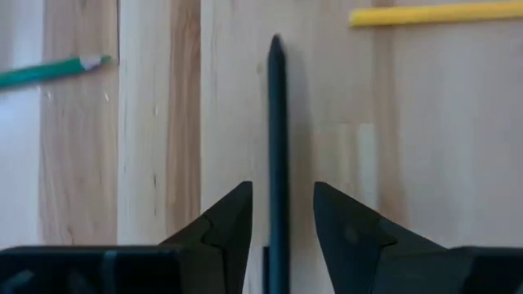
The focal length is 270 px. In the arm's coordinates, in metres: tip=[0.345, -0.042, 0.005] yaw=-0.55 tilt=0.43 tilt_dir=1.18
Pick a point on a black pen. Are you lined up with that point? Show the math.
Black pen: at (277, 148)
Spot straight below the gripper: (287, 191)
Offset right in the picture ≈ -0.004 m
Offset up in the picture ≈ 0.021 m
Picture right, in the arm's axes = (cos(yaw), sin(yaw)) = (cos(-0.55), sin(-0.55)) = (0.853, -0.523)
Picture up, in the arm's axes = (-sin(yaw), cos(yaw)) = (0.523, 0.853)
Move = offset right · picture right + offset up · picture up = -0.004 · (0.853, -0.523) + 0.021 · (0.523, 0.853) = (0.008, 0.020) m
New position = tip + move = (0.345, -0.042) + (0.008, 0.020) = (0.353, -0.022) m
Distance to move = √(0.008² + 0.020²) = 0.022 m
Lined up (within 0.02 m)? 0.022 ≥ 0.02, so no
